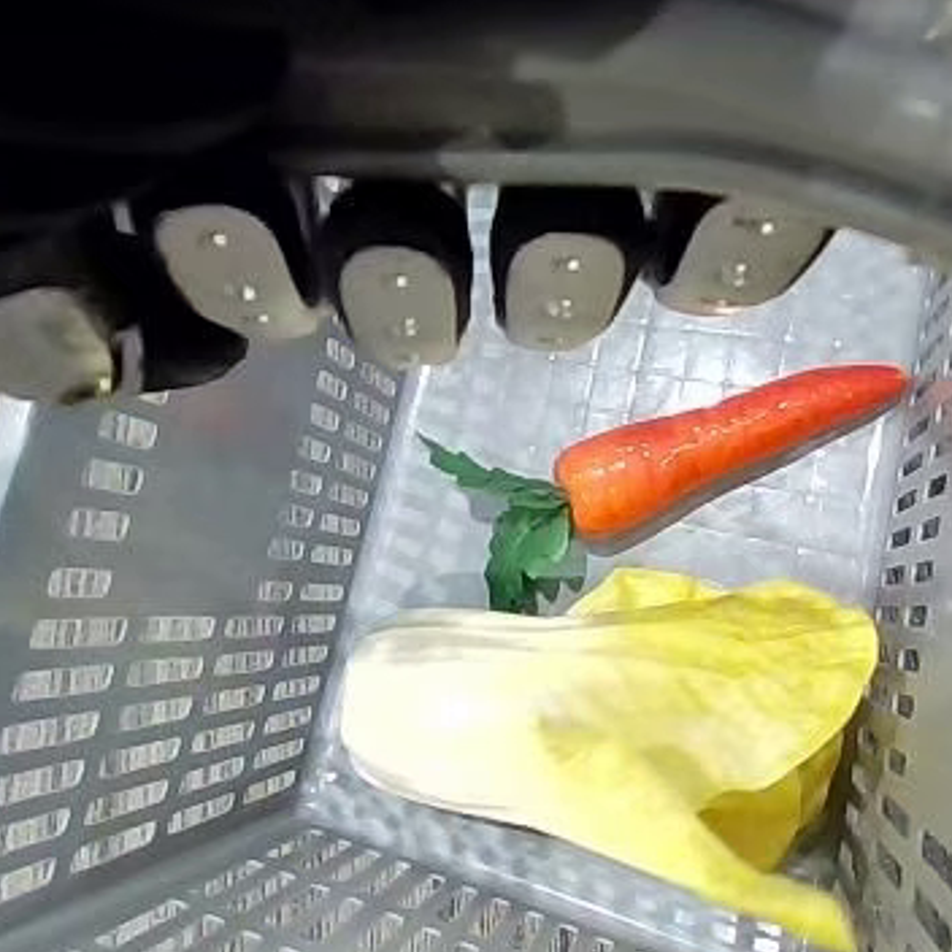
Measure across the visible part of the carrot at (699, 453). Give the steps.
Physical span ≈ 12.1 cm
Endpoints: (568, 497), (904, 385)
Span in the image = √((904 - 568)² + (497 - 385)²) = 354 px
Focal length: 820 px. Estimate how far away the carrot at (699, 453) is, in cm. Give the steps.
Distance = focal length · physical span / span in the image = 820 · 12.1 / 354 = 28.0 cm
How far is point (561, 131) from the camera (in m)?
0.06
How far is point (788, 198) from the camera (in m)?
0.06
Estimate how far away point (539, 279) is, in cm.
8.4
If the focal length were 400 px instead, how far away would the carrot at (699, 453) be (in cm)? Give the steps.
Distance = focal length · physical span / span in the image = 400 · 12.1 / 354 = 13.7 cm
